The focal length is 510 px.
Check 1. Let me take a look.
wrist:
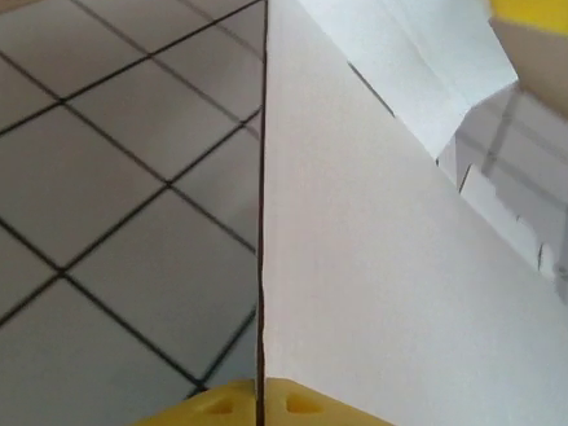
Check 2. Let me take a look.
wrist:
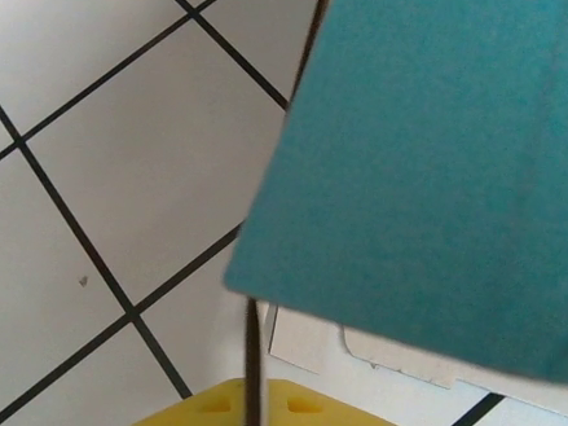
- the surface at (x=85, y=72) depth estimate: 233 mm
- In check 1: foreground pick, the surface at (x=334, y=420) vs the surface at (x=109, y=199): the surface at (x=334, y=420)
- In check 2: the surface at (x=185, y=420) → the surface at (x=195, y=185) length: 141 mm
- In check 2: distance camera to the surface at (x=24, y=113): 229 mm
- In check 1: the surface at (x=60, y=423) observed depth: 233 mm
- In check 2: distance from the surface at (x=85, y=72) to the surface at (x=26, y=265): 93 mm
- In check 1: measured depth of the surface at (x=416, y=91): 243 mm
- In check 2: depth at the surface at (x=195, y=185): 206 mm
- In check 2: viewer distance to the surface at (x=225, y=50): 229 mm
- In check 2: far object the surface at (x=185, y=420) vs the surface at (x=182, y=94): the surface at (x=182, y=94)
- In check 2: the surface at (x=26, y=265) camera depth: 202 mm
